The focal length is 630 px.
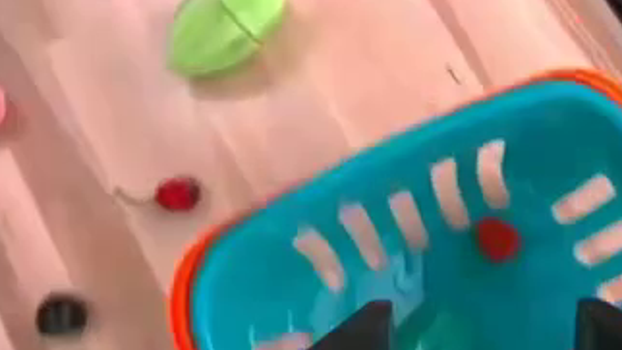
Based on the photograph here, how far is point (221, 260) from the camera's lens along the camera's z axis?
0.913ft

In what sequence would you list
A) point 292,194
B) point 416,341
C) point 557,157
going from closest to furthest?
point 292,194, point 557,157, point 416,341

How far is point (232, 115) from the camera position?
0.397 meters

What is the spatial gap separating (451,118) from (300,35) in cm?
16.1

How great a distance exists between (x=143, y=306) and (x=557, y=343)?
0.774ft

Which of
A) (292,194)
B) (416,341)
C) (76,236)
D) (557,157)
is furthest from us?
(76,236)

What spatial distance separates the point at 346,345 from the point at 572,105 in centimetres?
22.5

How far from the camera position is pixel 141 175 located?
1.301 ft

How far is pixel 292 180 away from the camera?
0.380 m

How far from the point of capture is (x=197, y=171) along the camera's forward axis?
39.2 cm

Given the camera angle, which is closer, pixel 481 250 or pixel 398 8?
pixel 481 250

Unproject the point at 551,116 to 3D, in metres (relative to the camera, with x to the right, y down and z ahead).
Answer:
(0.112, -0.028, 0.281)

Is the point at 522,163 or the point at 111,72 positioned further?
the point at 111,72

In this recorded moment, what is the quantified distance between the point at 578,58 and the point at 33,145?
33.3 cm

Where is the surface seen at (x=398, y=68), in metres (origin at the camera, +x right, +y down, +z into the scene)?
(0.055, -0.065, 0.386)

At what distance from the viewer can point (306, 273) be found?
0.349 meters

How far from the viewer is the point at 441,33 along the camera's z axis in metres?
0.387

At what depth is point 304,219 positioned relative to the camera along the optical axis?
293 millimetres

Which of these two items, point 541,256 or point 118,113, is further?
point 118,113

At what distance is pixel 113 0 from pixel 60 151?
100mm

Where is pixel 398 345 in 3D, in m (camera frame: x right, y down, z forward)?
(0.049, 0.094, 0.341)

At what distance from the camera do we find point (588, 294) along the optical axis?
1.083 ft

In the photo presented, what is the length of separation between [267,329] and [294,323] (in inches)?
1.01
